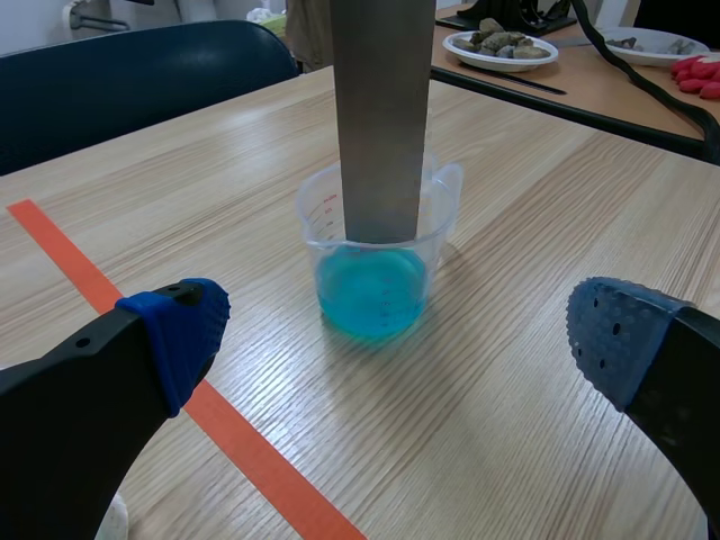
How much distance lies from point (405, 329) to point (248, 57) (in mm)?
509

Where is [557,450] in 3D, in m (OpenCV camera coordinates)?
(0.105, 0.093, 0.238)

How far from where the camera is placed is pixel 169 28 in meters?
0.579

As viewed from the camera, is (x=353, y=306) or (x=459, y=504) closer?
(x=459, y=504)

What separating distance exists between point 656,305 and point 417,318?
229 millimetres

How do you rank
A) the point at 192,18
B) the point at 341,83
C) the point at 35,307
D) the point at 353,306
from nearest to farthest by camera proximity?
the point at 341,83 → the point at 353,306 → the point at 35,307 → the point at 192,18

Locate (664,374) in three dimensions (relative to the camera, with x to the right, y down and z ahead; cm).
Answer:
(5.4, 1.7, 7.8)

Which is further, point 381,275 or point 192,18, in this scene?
point 192,18

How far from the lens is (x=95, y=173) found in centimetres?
44.3

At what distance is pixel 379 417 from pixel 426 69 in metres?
0.182

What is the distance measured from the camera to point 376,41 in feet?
0.598

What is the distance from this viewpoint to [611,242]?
0.372m

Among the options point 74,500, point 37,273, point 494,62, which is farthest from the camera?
point 494,62

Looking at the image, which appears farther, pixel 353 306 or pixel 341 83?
pixel 353 306

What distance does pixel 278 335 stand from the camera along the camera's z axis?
0.294 m

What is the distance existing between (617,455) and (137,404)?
0.246 meters

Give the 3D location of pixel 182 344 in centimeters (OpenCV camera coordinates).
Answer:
(-3.8, 1.4, 9.3)

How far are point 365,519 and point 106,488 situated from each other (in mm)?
164

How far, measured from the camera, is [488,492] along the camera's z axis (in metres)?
0.221

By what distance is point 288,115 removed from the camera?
0.551m

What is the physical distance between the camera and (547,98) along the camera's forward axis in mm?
594

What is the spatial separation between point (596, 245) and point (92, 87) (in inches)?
22.67

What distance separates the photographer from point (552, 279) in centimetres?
33.8
